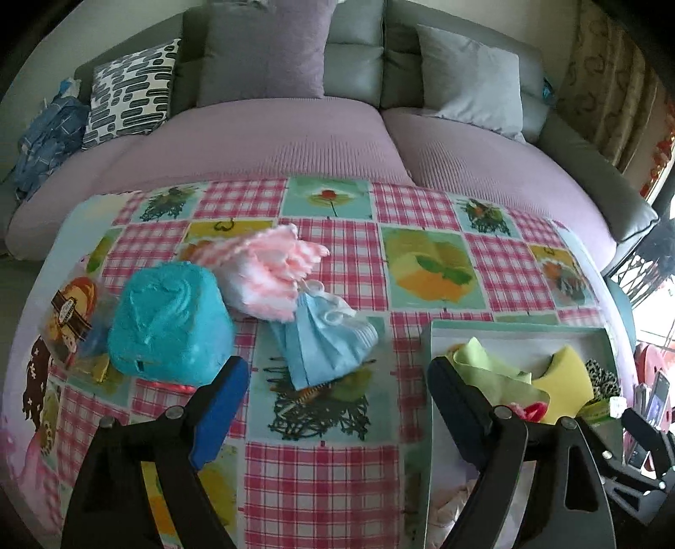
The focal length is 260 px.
the spot at (493, 422) depth value (m):
0.07
the green-rimmed tray at (506, 325) depth value (m):
0.21
farther from lens, the checked tablecloth at (321, 486) or the teal soft block at (169, 321):
checked tablecloth
